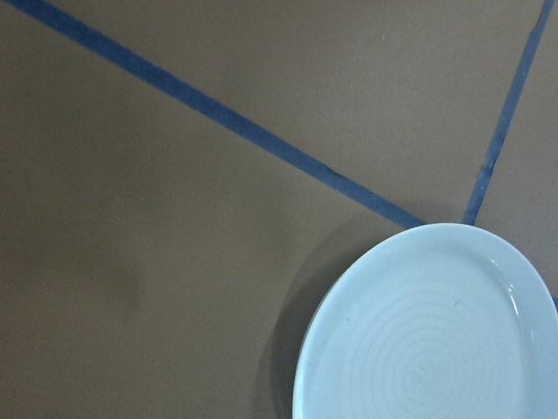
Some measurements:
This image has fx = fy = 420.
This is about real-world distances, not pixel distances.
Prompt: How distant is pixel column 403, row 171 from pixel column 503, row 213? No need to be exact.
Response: 8 cm

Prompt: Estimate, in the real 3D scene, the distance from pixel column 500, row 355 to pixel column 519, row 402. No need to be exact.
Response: 4 cm

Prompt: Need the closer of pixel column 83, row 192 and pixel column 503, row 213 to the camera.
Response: Pixel column 83, row 192

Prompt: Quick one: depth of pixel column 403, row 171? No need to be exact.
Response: 25 cm

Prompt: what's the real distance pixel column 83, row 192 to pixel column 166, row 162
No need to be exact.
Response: 4 cm

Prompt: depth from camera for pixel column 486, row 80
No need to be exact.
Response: 27 cm

